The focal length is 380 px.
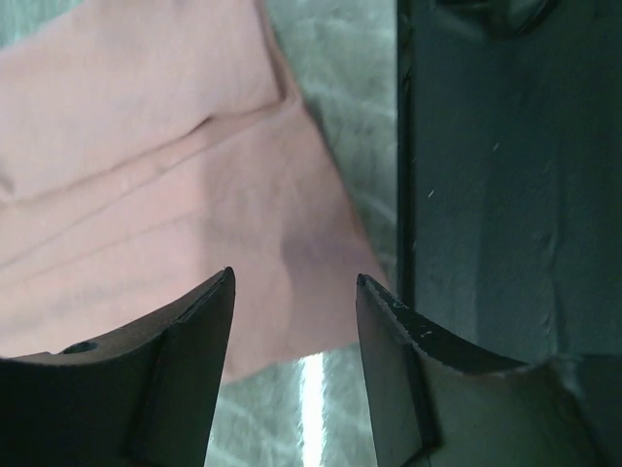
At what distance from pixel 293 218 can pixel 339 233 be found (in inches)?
1.04

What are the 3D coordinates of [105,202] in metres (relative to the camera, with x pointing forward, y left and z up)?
(0.232, 0.126, 0.020)

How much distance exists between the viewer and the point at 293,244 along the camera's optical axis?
8.06 inches

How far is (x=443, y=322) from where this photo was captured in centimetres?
18.5

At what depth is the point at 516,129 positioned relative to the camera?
0.177 meters

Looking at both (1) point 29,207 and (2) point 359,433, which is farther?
(1) point 29,207

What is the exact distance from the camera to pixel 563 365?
1.33 inches

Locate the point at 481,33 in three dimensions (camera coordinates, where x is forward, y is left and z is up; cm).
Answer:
(18.1, -8.3, 9.7)

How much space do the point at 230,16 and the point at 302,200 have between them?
0.372 feet

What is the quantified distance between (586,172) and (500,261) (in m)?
0.054

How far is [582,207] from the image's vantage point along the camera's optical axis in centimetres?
17.0

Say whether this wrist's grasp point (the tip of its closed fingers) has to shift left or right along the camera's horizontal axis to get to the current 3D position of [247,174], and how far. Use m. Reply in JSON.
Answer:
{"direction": "left", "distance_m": 0.029}

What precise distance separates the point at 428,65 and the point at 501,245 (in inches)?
3.73

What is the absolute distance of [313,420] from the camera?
0.664 feet

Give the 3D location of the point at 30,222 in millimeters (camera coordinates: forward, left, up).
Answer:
(246, 182, 9)

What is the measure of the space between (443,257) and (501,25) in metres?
0.113

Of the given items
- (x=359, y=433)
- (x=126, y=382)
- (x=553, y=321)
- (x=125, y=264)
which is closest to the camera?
(x=126, y=382)

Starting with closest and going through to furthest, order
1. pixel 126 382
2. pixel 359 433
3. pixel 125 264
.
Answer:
pixel 126 382 → pixel 359 433 → pixel 125 264

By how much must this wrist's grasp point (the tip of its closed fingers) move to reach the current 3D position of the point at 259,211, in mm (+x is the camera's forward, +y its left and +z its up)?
(60, 22, 31)

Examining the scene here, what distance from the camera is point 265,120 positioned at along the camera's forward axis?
0.208m

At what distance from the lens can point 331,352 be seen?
200mm

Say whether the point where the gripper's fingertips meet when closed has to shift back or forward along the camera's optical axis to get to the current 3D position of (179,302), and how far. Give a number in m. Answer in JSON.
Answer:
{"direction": "back", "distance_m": 0.041}

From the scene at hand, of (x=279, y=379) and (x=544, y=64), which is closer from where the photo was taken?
(x=544, y=64)

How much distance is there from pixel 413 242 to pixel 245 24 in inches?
5.94

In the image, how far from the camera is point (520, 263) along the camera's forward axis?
17.6 centimetres

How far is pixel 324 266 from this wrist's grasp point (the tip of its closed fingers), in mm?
53

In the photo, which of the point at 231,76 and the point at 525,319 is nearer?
the point at 525,319
